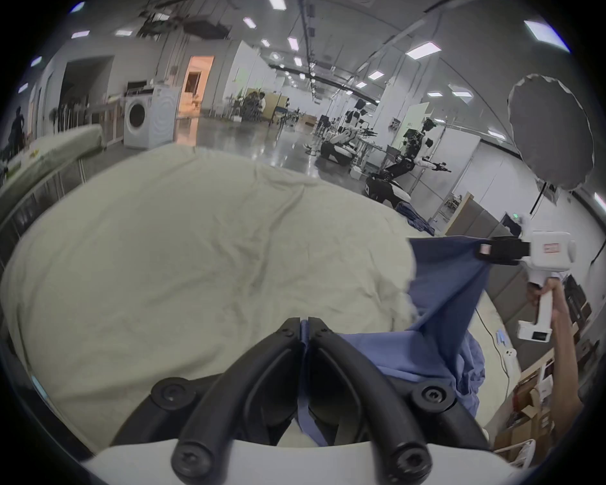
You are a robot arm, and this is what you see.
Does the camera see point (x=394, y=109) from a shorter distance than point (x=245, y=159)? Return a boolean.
False
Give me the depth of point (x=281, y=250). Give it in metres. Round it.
0.42
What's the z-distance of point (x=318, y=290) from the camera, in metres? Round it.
0.36
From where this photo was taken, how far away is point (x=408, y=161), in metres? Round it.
2.21
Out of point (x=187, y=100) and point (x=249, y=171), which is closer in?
point (x=249, y=171)
